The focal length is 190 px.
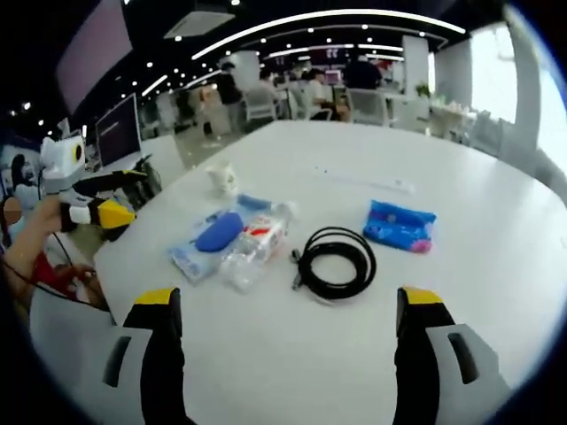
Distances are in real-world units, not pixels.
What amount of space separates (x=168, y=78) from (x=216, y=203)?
5.80 metres

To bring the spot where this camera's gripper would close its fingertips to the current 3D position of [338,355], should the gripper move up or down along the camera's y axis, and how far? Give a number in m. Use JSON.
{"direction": "down", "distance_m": 0.115}

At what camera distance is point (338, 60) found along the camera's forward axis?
2173 millimetres

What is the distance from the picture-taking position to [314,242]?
0.936 ft

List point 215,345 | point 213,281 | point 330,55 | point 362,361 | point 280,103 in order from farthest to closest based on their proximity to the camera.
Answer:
1. point 280,103
2. point 330,55
3. point 213,281
4. point 215,345
5. point 362,361

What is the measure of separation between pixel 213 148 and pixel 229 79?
1441 mm

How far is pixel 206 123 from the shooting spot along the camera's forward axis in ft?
14.58

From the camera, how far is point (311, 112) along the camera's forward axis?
2.22 metres

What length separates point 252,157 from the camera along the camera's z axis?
2.104ft

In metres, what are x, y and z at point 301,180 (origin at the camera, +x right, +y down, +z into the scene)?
(0.037, -0.072, 0.473)

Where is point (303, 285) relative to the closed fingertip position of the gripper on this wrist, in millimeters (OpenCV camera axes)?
(12, 53, 121)

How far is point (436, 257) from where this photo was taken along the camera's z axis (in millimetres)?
234

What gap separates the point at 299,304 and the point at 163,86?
6.04m

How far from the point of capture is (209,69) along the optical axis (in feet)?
13.33

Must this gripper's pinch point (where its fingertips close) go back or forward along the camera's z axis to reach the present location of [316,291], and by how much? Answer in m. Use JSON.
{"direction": "forward", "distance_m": 0.102}

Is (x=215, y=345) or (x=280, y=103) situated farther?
(x=280, y=103)

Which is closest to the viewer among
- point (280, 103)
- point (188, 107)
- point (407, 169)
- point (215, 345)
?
point (215, 345)

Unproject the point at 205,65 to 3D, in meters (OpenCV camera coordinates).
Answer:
(-2.410, -4.212, 3.952)

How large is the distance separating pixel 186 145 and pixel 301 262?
4.77m

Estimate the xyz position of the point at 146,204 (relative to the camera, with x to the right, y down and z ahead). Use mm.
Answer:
(-472, -13, 505)

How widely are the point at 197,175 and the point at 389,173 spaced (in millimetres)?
610

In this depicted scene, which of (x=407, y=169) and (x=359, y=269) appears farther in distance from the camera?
(x=407, y=169)

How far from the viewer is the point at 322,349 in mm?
172

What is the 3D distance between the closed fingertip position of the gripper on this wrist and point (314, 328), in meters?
0.12

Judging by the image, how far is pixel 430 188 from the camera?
375mm

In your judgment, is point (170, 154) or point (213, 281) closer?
point (213, 281)

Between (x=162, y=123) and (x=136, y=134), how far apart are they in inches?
199.52
